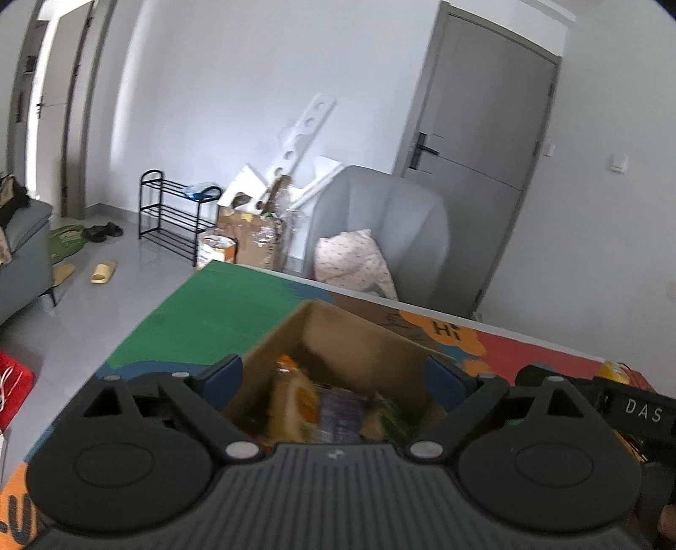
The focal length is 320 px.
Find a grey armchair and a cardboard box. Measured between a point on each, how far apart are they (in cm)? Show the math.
Grey armchair: pixel (404, 216), depth ≈ 106.6 cm
Cardboard box: pixel (367, 359), depth ≈ 30.2 cm
Offset in the image plane ≈ 37.5 cm
Depth offset = 106.6 − 30.2 = 76.4 cm
Distance = √(offset in the image plane² + depth offset²) = √(37.5² + 76.4²) = 85.1 cm
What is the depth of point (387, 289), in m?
1.045
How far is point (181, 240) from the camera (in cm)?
208.7
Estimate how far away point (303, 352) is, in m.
0.327
